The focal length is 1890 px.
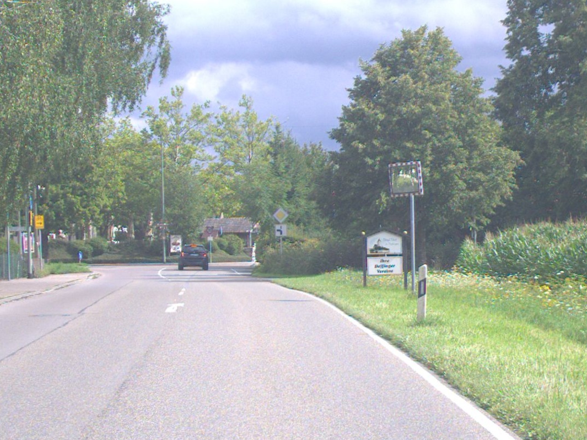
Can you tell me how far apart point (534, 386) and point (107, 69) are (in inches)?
1434

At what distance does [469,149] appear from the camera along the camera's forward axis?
252 feet

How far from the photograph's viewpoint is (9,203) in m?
60.7

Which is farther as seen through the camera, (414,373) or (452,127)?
(452,127)

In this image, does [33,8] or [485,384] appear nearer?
[485,384]

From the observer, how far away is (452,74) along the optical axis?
257 ft

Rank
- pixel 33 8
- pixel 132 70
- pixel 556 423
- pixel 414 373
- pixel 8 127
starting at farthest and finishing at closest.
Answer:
pixel 132 70
pixel 8 127
pixel 33 8
pixel 414 373
pixel 556 423

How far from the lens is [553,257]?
5122 centimetres

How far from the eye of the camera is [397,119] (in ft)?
251

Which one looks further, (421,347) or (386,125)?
(386,125)

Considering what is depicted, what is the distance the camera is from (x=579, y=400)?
15110 mm

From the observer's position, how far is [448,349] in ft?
72.5

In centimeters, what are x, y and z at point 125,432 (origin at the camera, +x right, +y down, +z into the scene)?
(-125, 157, 1404)

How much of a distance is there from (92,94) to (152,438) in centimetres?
3864

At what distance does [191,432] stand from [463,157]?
6321 cm

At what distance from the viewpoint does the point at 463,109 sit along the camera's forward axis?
76.7 m

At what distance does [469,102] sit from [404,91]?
308 cm

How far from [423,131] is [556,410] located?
2480 inches

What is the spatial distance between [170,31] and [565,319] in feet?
111

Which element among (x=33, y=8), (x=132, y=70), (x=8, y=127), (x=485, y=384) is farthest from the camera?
(x=132, y=70)

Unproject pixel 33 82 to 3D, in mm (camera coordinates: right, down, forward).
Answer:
(-5391, -2830, 39311)

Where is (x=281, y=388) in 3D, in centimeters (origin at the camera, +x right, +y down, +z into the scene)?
(-11, 157, 1773)

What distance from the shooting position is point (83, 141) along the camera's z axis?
173ft
